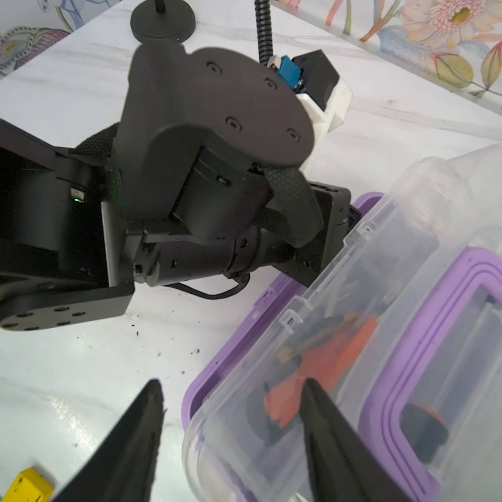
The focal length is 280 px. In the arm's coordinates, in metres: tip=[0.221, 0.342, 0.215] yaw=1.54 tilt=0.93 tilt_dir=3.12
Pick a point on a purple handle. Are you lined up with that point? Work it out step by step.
Purple handle: pixel (478, 269)
Spot straight below the gripper: (229, 391)
Error right in the image ≈ 0.121 m
Error up in the image ≈ 0.050 m
Image right, in the arm's axes = (cos(yaw), sin(yaw)) = (cos(1.54), sin(1.54)) = (0.031, 1.000)
Image up, in the arm's axes = (-sin(yaw), cos(yaw)) = (-1.000, 0.031)
Move = error right · image right + error up · image up = 0.121 · (0.031, 1.000) + 0.050 · (-1.000, 0.031) = (-0.046, 0.123) m
Goal = tip + move = (0.221, 0.342) + (-0.046, 0.123) = (0.175, 0.465) m
Distance to move = √((-0.046)² + 0.123²) = 0.131 m
Lined up (within 0.02 m)? 0.131 ≥ 0.02, so no
